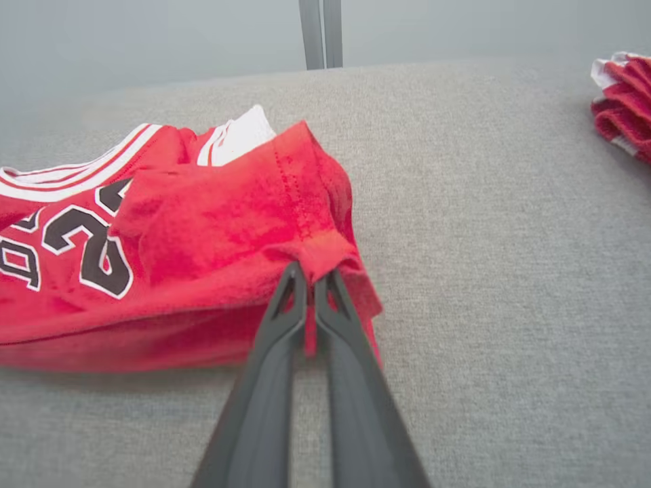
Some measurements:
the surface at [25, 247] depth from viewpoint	0.204m.
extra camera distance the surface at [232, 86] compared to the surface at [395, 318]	0.204m.
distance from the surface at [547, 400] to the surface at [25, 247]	0.314m.
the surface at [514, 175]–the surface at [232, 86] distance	0.316m.
